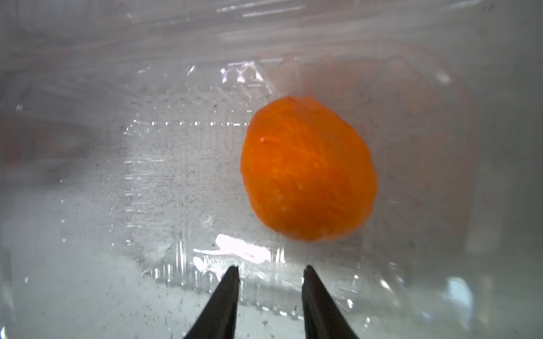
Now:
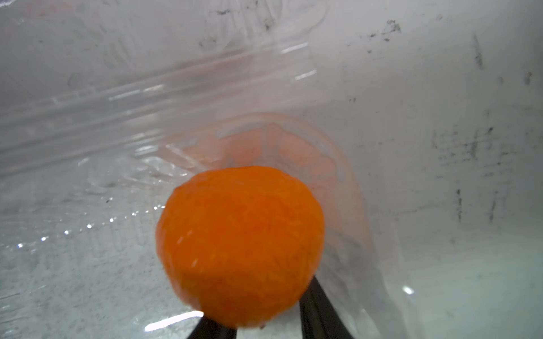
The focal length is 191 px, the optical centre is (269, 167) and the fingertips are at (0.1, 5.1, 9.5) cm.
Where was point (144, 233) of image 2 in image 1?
[237, 138]
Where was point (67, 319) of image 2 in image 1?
[184, 192]
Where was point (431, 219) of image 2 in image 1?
out of view
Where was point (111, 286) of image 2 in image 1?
[213, 175]
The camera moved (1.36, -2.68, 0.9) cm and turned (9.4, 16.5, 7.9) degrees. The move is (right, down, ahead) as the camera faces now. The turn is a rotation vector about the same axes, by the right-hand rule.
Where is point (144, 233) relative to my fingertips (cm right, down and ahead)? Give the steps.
Match in image 1: (237, 138)
Lens distortion: small, but non-square pixels can throw off triangulation
Estimated depth ≈ 10.5 cm
Right of the camera ≈ -6.9 cm
Down from the camera ≈ 3.4 cm
From the fingertips = (right, down, depth) - fingertips = (-6.9, 3.4, 10.5) - (0.1, 5.1, 9.5) = (-7.0, -1.7, 1.0) cm
Is that point where the fingertips would close? no
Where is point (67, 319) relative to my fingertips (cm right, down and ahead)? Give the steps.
Match in image 1: (184, 192)
Lens distortion: small, but non-square pixels can throw off triangulation
Estimated depth ≈ 10.1 cm
Right of the camera ≈ -10.7 cm
Down from the camera ≈ 7.5 cm
From the fingertips = (right, down, depth) - fingertips = (-10.7, 7.5, 10.1) - (0.1, 5.1, 9.5) = (-10.8, 2.4, 0.6) cm
Is that point where the fingertips would close? no
